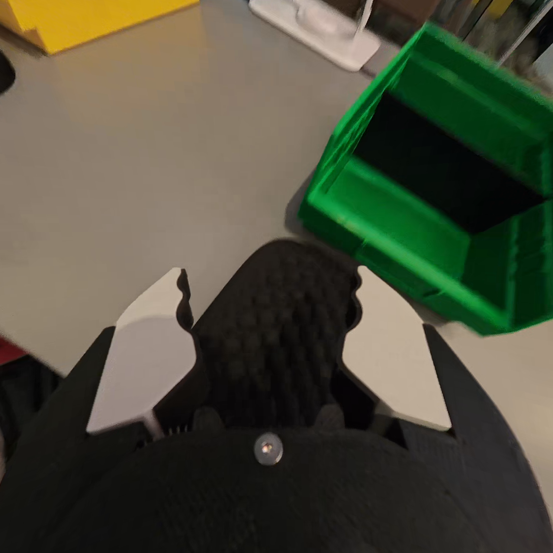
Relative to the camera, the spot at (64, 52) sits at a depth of 27.6 cm.
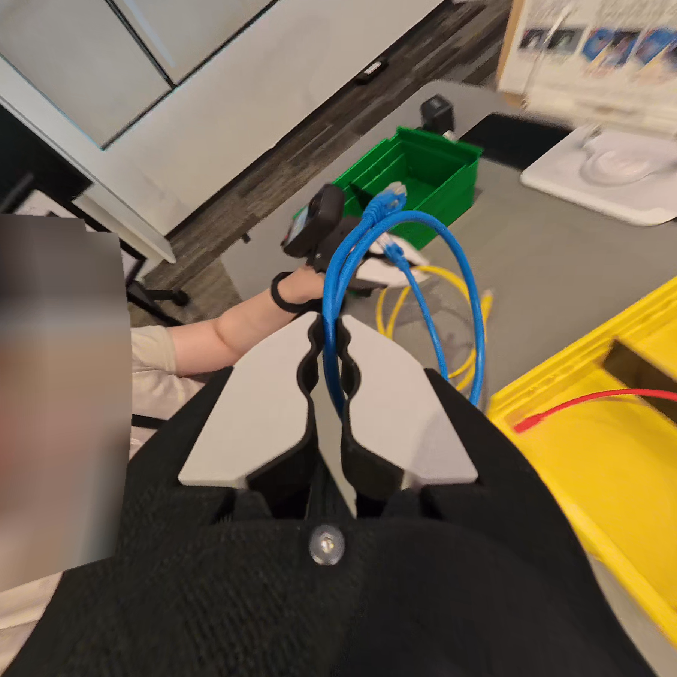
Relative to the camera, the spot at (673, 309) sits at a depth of 33.3 cm.
